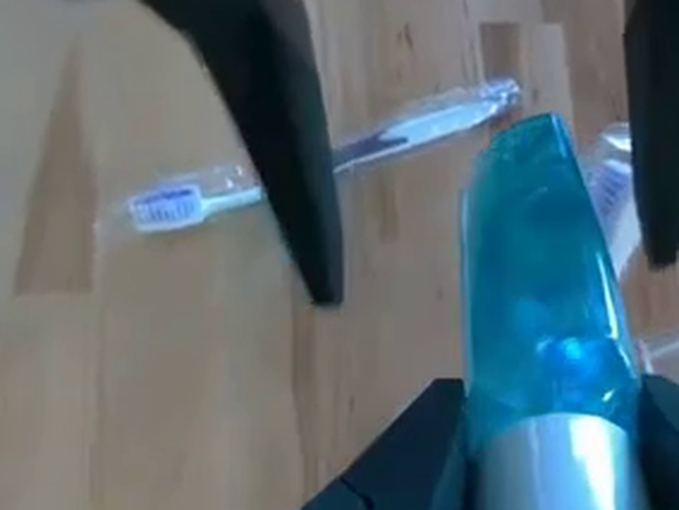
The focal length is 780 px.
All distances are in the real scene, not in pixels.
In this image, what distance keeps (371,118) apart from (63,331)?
0.163 m

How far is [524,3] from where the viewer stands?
1.272 ft

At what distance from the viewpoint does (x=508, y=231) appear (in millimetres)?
109

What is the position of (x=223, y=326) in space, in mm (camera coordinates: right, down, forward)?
(-48, 31, 348)

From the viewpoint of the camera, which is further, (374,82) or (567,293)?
(374,82)

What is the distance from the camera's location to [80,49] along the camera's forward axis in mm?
380

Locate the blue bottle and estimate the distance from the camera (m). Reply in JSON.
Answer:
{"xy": [541, 310], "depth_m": 0.096}

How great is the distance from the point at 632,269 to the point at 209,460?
207 millimetres

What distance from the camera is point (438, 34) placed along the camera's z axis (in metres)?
0.383

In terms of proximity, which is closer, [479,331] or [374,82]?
[479,331]

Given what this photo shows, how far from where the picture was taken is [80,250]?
14.03 inches

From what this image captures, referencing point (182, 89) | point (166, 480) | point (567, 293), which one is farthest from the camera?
point (182, 89)

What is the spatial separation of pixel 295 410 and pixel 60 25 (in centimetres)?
20.6

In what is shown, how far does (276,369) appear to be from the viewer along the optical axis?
0.343m

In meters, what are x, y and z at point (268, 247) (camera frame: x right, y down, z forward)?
(-0.029, -0.003, 0.356)

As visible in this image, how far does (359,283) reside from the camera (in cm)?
35.2

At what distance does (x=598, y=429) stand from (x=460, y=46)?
1.068ft

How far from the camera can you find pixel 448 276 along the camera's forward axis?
35.3 centimetres
